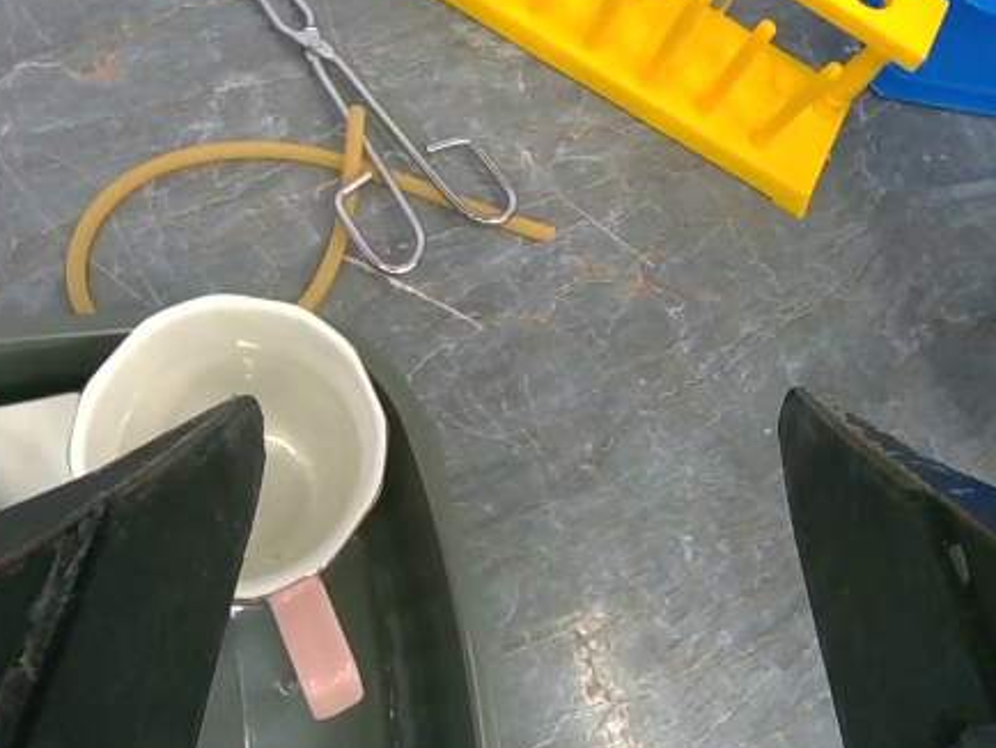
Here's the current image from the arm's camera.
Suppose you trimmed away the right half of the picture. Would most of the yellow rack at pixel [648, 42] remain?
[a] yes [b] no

[b] no

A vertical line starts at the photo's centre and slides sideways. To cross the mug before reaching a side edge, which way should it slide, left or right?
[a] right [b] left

[b] left

